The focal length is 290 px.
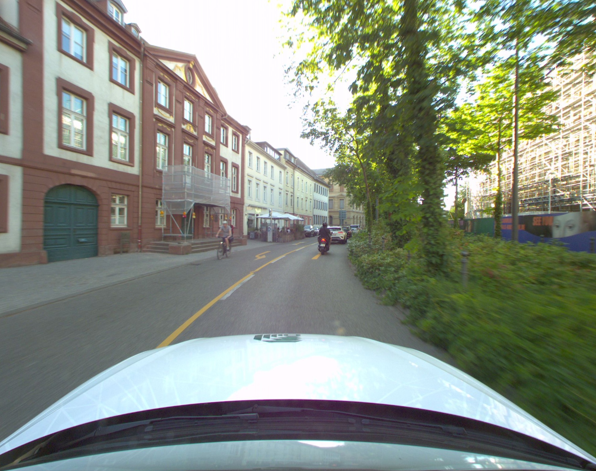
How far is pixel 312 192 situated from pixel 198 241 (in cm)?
4460

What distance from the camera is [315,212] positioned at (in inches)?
2460

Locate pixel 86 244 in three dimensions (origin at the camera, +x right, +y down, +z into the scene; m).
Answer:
(-9.66, 0.39, 12.24)

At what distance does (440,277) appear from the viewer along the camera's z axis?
557 cm

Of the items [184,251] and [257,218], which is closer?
[184,251]

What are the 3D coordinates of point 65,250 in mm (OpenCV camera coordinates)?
(-9830, 621, 11264)

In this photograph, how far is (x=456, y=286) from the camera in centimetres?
468

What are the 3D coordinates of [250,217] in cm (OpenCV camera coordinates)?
(-600, -216, 3472)

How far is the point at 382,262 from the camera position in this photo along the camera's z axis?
7.85 m

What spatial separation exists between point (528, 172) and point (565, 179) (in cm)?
931

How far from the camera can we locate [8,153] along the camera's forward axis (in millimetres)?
8951

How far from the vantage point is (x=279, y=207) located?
41.4 metres

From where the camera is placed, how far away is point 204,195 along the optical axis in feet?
57.7

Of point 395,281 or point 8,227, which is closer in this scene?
point 395,281

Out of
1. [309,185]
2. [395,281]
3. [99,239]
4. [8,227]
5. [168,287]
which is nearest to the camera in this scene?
[395,281]

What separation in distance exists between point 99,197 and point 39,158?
295cm

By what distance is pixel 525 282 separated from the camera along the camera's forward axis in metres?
5.80

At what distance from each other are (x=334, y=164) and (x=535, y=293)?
2182cm

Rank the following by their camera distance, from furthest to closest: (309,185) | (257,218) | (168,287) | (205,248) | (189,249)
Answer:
(309,185) > (257,218) > (205,248) > (189,249) > (168,287)

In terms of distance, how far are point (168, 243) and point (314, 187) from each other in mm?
48521

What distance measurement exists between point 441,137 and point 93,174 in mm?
13664

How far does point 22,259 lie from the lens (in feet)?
31.2

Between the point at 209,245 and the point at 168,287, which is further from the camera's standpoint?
the point at 209,245
